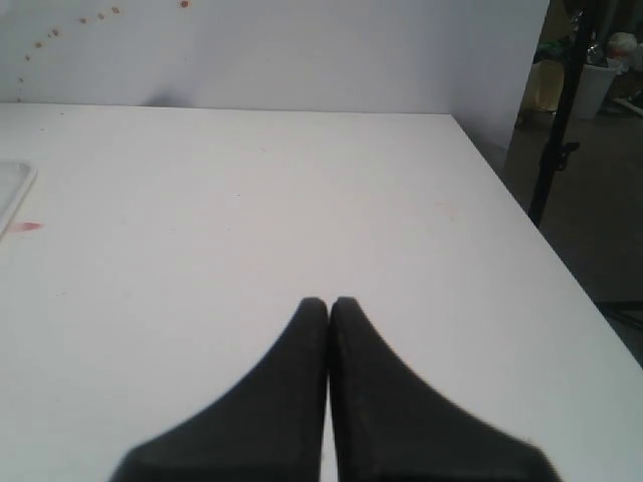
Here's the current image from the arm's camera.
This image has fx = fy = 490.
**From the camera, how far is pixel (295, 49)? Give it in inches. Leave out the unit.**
25.5

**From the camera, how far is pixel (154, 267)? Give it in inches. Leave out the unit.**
15.8

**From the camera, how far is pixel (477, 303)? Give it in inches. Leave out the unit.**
15.3

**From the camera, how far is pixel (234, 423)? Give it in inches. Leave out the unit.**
2.5

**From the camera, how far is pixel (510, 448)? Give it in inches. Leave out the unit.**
2.2

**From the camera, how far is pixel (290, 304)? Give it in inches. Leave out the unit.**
14.8

